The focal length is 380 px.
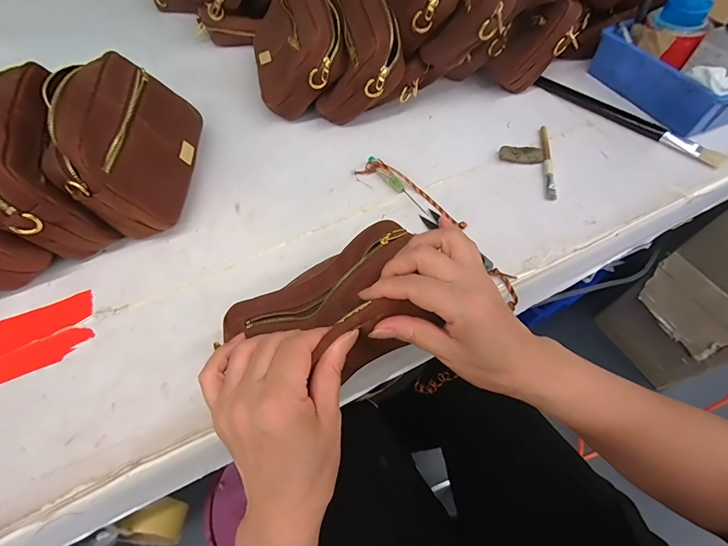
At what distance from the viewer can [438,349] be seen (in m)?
0.266

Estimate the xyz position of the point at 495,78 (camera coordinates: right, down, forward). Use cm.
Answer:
(19.6, -28.9, 56.8)

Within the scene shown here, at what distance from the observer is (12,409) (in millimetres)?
329

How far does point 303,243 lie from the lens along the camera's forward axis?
0.419 meters

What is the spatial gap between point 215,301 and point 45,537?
224 mm

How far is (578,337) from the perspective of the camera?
45.30 inches

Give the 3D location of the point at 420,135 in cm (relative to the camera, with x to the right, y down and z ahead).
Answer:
(7.5, -18.5, 51.3)

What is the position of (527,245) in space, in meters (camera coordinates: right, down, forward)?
(0.176, -0.030, 0.411)

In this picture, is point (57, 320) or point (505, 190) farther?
point (505, 190)

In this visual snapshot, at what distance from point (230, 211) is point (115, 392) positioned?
0.717 ft

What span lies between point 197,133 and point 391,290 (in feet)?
1.163

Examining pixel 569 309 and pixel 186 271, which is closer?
pixel 186 271

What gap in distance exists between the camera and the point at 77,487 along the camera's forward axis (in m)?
0.290

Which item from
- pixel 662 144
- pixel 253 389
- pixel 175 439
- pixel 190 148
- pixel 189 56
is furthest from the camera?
pixel 189 56

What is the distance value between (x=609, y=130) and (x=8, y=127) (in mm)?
679

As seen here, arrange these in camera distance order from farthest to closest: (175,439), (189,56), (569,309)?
1. (569,309)
2. (189,56)
3. (175,439)

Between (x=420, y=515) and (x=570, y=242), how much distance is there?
37.5cm

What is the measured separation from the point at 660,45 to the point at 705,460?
0.549 m

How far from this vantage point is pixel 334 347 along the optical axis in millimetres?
254

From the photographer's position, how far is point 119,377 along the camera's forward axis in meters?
0.340

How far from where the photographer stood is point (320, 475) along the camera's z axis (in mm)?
229

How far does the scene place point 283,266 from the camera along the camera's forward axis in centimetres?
40.2

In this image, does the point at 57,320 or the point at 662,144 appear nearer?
the point at 57,320
